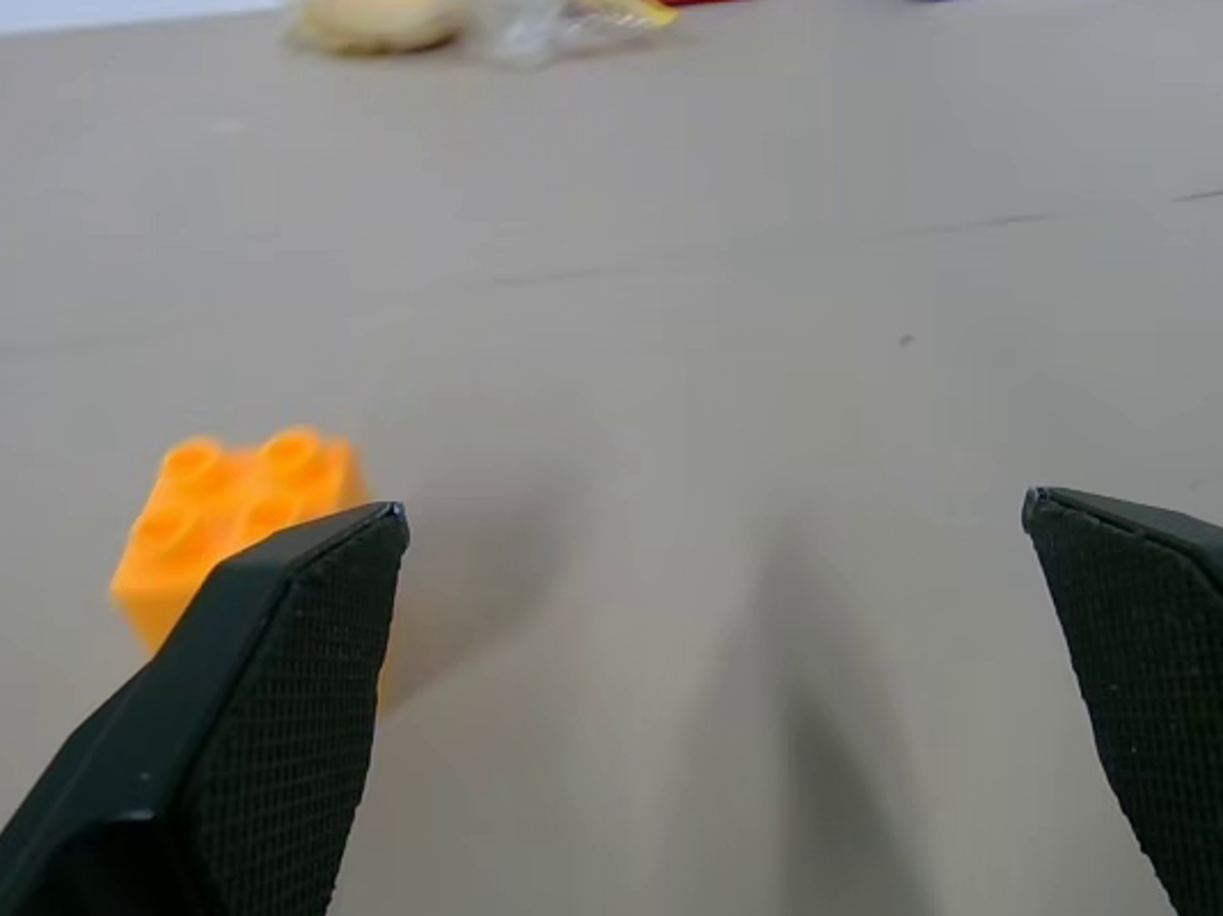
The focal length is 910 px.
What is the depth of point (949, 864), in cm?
13.2
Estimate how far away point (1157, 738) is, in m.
0.078
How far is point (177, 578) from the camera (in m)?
0.137
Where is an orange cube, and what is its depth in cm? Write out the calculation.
Position in the image: (232, 514)
Endpoints: (110, 588), (324, 435)
Size in pixels = sqrt((324 - 110)**2 + (588 - 435)**2) = 263 px
Physical size ~ 4.0 cm
Depth = focal length * physical size / size in pixels = 910 * 4.0 / 263 = 13.8 cm
